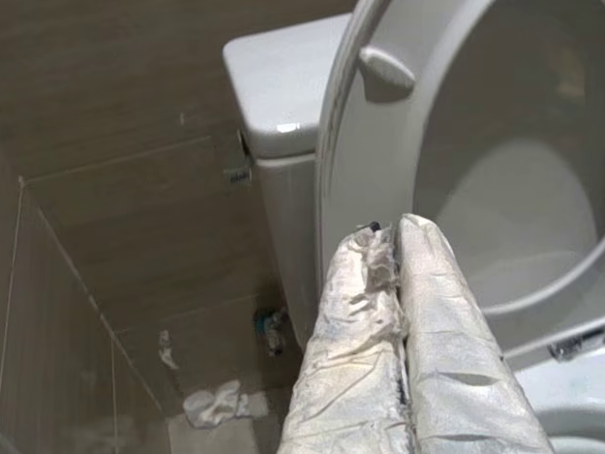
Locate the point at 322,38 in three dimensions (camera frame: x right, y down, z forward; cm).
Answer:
(2.1, -18.2, 61.9)

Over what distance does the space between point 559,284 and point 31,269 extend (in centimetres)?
59.8

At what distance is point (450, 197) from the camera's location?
0.561m

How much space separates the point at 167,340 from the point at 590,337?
668mm

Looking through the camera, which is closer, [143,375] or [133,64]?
[133,64]

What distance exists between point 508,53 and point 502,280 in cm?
23.5

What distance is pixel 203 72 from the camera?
0.757m

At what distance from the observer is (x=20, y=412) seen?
620mm

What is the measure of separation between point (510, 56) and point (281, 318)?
629 mm

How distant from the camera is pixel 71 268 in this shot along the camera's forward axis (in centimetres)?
89.6

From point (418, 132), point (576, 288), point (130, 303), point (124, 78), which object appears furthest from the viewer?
point (130, 303)

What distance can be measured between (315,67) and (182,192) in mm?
344

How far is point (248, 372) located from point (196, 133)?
0.512m

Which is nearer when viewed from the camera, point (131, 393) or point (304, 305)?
point (304, 305)

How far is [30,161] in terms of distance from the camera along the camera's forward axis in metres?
0.781

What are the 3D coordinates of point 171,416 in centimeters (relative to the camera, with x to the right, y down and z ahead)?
(-25.0, 36.6, 118.6)

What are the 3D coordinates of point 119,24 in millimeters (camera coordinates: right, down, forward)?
(-197, -218, 704)

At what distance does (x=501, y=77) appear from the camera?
1.624ft

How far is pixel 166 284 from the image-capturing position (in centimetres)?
96.0

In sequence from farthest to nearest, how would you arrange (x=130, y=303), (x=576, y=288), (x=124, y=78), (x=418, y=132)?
(x=130, y=303) > (x=124, y=78) > (x=576, y=288) > (x=418, y=132)

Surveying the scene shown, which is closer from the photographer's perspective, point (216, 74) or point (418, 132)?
point (418, 132)

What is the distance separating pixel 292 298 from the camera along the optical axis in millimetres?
658

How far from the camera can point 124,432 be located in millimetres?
926
